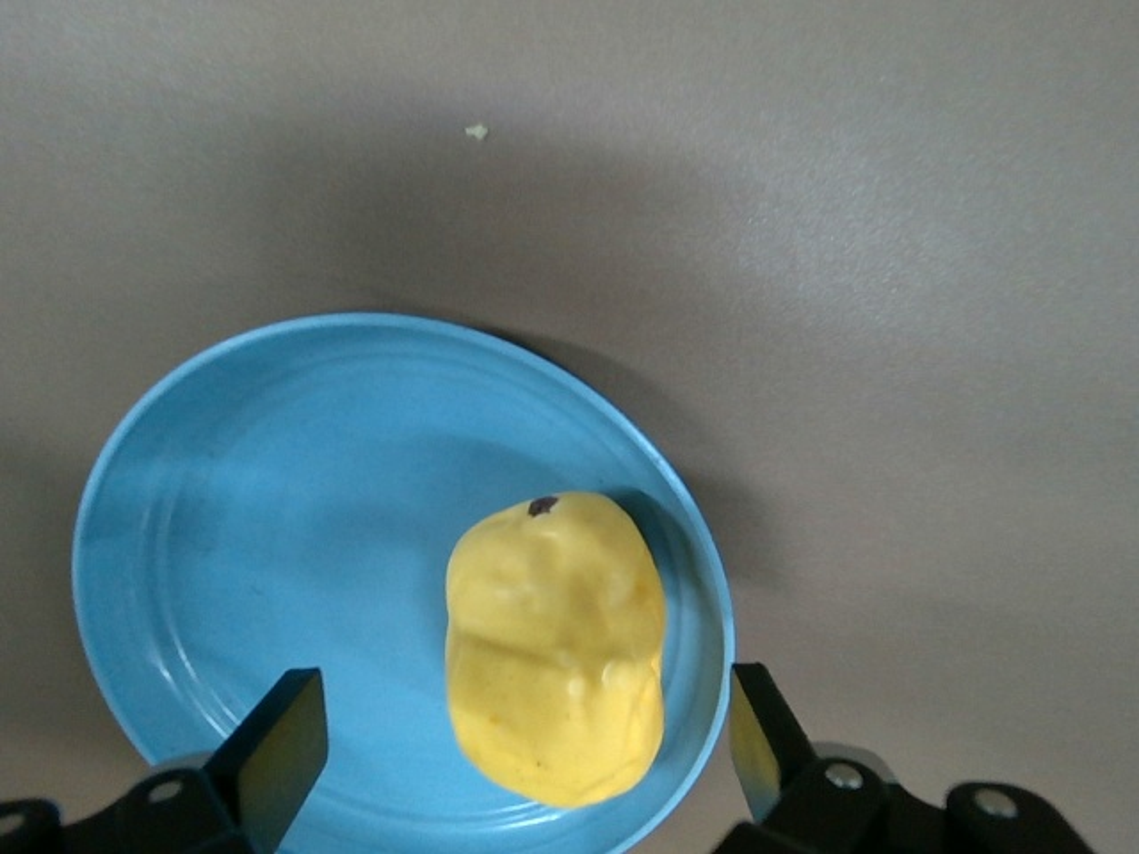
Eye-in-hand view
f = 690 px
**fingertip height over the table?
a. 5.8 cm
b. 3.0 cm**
a.

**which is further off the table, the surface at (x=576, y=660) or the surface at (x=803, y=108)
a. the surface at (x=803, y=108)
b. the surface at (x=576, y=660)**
b.

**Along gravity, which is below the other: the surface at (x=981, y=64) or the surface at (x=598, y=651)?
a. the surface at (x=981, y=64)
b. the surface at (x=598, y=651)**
a.

